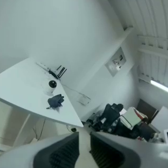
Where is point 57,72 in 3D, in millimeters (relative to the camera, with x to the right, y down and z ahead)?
(-411, -193, 1224)

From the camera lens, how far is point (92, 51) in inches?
62.57

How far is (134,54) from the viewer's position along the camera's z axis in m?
1.92

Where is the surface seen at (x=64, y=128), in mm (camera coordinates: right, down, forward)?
(-401, 891, 1431)

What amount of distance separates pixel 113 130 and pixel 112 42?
1.89 meters

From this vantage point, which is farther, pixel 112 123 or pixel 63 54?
pixel 112 123

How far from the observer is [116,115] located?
1.73m

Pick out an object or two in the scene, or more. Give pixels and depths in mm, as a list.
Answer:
- distant white table (14, 84): 343 mm
- dark cloth (56, 100): 455 mm

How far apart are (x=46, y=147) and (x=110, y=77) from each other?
190.8 centimetres

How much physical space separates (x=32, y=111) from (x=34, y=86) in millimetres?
261

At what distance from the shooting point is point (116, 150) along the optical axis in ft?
0.18

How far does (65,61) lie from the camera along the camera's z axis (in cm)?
143.4

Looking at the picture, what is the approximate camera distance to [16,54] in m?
0.99

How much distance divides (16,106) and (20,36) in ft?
4.11

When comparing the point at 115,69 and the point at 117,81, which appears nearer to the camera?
the point at 115,69

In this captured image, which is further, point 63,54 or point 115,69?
point 115,69

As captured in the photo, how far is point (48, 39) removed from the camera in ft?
3.77

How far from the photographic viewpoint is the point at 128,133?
3.419 feet
